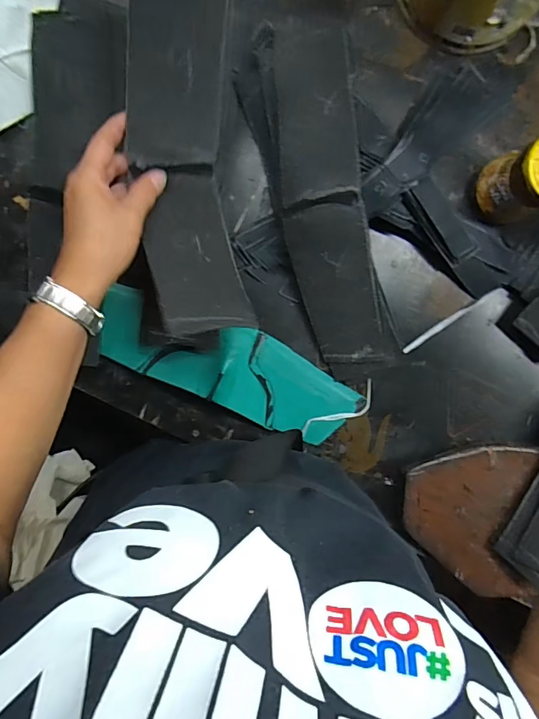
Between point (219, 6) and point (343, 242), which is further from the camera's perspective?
point (343, 242)

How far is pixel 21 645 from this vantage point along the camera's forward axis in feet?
0.508

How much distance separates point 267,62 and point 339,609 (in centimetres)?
45.5

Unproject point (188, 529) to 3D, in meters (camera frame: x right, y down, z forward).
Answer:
(-0.039, 0.082, 0.216)

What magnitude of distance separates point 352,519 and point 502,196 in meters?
0.334

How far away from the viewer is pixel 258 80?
1.413 ft

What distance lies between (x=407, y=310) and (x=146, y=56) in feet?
1.100

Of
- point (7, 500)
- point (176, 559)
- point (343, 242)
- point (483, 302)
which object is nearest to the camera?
point (176, 559)

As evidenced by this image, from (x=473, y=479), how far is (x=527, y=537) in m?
0.081

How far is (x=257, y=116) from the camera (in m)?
0.444

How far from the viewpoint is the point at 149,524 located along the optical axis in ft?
0.713

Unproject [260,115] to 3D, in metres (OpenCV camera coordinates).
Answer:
(-0.008, -0.240, 0.441)

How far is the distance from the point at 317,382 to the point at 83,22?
41.2 cm

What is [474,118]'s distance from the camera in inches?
17.09

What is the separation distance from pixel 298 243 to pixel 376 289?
0.098m

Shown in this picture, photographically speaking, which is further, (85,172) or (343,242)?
(343,242)

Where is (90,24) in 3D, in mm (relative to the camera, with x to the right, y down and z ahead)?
(-167, -313, 417)

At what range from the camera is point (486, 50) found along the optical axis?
446mm

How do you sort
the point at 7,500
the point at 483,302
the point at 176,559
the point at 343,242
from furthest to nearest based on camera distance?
the point at 483,302 → the point at 343,242 → the point at 7,500 → the point at 176,559

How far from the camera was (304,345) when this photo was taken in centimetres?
49.0

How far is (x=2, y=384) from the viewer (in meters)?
0.324

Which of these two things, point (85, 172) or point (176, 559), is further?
point (85, 172)

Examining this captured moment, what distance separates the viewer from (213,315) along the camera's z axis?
346 millimetres
